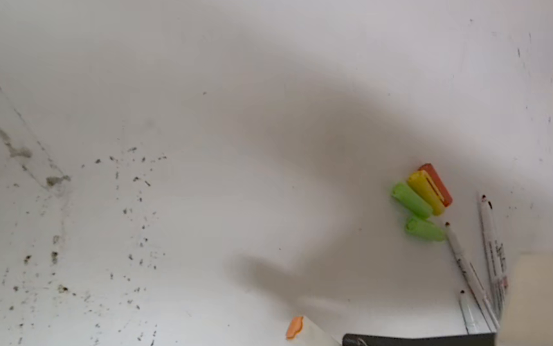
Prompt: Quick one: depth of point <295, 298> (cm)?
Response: ~26.1 cm

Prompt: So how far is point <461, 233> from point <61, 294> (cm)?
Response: ~33.1 cm

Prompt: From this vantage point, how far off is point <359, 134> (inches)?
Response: ~12.7 in

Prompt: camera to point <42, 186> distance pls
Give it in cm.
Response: ~18.6 cm

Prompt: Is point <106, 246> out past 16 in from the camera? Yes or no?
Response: No

